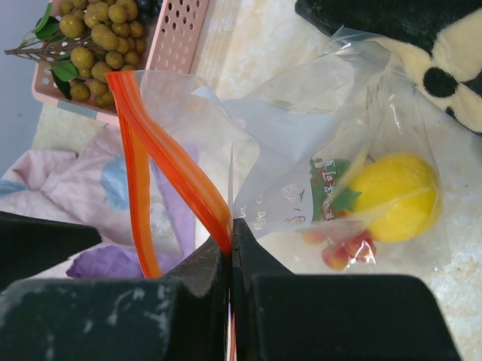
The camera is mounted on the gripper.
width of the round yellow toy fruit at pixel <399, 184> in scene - 6.2 centimetres
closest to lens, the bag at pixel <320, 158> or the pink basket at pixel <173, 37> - the bag
